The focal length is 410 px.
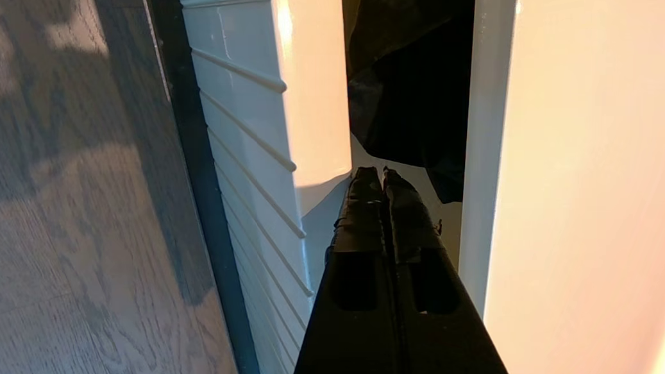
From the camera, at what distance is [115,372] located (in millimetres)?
571

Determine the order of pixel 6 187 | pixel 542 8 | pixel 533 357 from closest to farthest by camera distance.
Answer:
1. pixel 542 8
2. pixel 533 357
3. pixel 6 187

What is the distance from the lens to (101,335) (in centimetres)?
54.4

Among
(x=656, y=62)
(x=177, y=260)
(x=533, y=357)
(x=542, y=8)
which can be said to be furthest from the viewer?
(x=177, y=260)

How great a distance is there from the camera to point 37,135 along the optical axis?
443 millimetres

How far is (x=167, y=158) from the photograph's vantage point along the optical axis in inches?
19.98

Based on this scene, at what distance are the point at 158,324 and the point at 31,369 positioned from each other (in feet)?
0.508

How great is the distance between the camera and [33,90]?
1.409 ft

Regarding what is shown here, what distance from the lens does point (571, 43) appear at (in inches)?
5.69

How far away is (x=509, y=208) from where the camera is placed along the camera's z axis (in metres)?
0.162

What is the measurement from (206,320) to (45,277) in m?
0.214

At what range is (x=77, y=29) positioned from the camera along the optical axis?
0.429 metres

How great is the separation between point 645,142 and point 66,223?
0.546 metres

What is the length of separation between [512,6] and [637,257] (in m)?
0.179

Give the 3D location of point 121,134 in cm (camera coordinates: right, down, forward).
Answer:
(-24.0, -5.9, 47.7)

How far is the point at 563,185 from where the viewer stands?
0.567 ft

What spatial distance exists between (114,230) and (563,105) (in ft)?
1.667

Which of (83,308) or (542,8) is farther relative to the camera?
(83,308)

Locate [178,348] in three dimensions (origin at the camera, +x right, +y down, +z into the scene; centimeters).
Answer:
(-22.7, 23.8, 60.3)

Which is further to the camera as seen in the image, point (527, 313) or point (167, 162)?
point (167, 162)

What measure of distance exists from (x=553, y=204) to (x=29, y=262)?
1.791 feet

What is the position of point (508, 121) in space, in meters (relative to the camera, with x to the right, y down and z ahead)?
(0.062, -0.023, 0.145)
